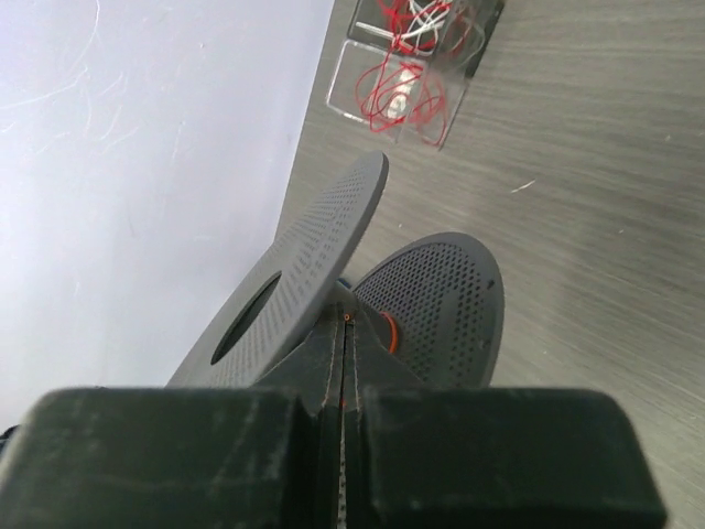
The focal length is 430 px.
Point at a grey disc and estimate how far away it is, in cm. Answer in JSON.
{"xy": [442, 289], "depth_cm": 20.3}
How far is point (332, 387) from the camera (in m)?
0.079
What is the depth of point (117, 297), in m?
0.735
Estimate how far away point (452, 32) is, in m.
0.393
